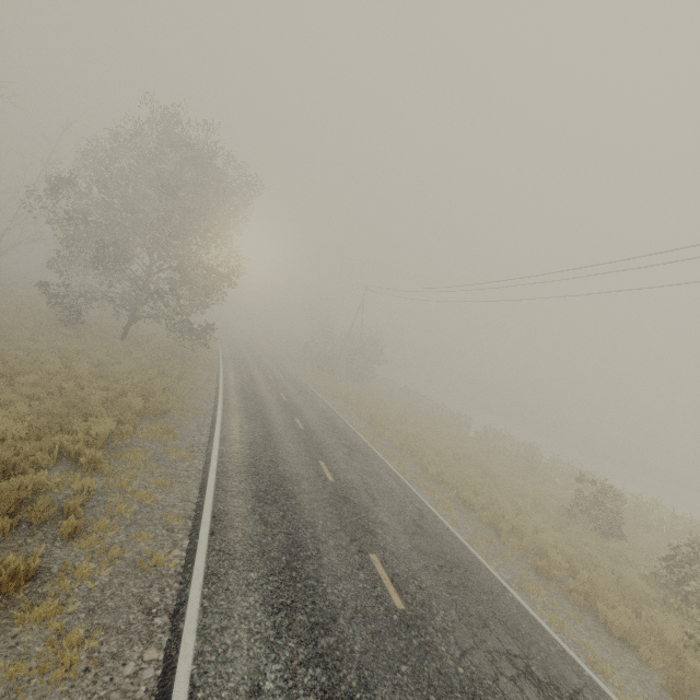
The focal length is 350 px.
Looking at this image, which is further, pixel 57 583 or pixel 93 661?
pixel 57 583

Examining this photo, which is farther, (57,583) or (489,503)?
(489,503)

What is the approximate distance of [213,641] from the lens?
4.82 metres

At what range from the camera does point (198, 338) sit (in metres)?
24.4

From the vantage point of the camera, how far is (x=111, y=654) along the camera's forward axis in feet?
14.5

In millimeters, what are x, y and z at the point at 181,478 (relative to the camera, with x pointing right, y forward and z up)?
(-4338, 8984, -3299)

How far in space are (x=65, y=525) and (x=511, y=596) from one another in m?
9.36

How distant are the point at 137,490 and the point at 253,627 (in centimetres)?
445

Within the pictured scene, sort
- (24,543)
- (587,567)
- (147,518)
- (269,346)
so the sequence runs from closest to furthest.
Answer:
(24,543), (147,518), (587,567), (269,346)

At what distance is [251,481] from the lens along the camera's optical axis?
31.4ft

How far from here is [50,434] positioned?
29.2 feet

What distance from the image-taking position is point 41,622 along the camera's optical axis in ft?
14.8

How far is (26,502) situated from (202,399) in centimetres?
990

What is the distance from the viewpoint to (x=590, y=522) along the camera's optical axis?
15297 millimetres

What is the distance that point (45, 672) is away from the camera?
4008 mm

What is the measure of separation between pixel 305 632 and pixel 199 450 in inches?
275

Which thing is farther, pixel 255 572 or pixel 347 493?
pixel 347 493

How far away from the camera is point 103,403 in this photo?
12156 millimetres

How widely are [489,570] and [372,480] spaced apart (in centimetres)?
449

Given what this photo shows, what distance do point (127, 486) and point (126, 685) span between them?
15.2 feet

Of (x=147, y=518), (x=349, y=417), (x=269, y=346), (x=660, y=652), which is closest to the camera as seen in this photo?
(x=147, y=518)
